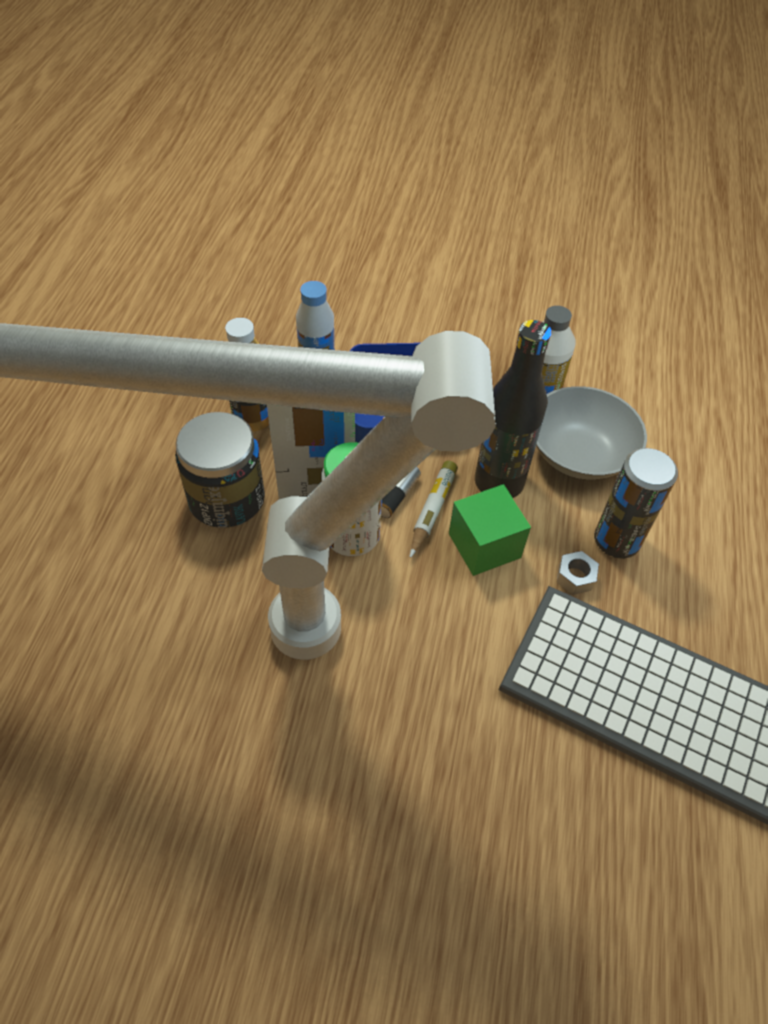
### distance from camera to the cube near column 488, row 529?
84.6 cm

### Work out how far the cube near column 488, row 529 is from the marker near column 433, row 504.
9.1 cm

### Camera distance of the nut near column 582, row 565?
88.3 cm

